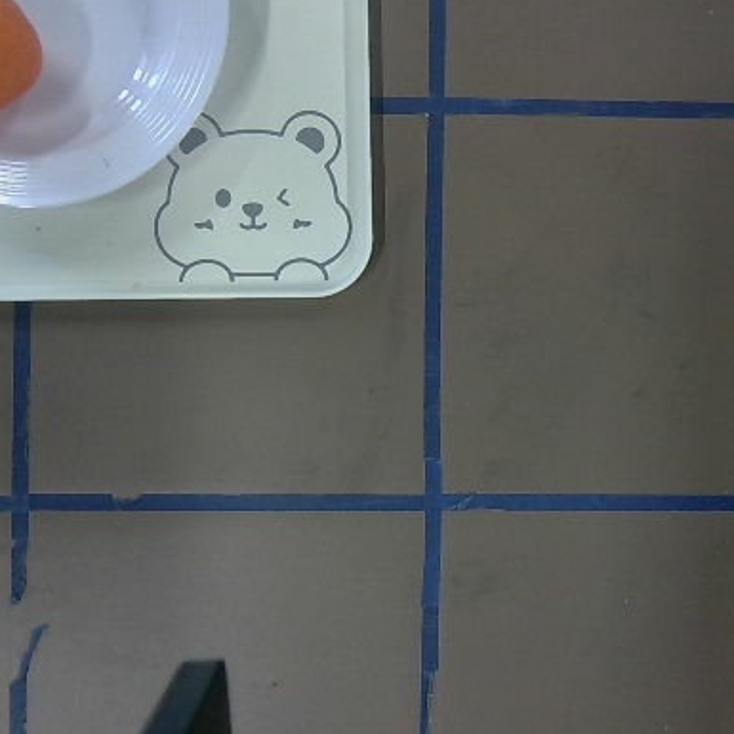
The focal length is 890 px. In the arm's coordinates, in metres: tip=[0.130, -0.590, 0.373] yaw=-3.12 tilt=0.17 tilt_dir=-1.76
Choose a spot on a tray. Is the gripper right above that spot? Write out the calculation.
Tray: at (281, 132)
Spot straight below the gripper: (428, 489)
Gap right in the picture ~ -0.083 m
Gap up in the picture ~ 0.217 m
Picture right, in the arm's axes = (cos(yaw), sin(yaw)) = (cos(-3.12), sin(-3.12)) = (-1.000, -0.022)
Picture up, in the arm's axes = (-sin(yaw), cos(yaw)) = (0.022, -1.000)
Move = gap right * picture right + gap up * picture up = -0.083 * (-1.000, -0.022) + 0.217 * (0.022, -1.000) = (0.088, -0.215) m
Goal = tip + move = (0.130, -0.590) + (0.088, -0.215) = (0.218, -0.805) m
Length of the move = sqrt(0.088**2 + (-0.215)**2) = 0.232 m
Lined up (within 0.02 m)? 0.232 >= 0.02, so no
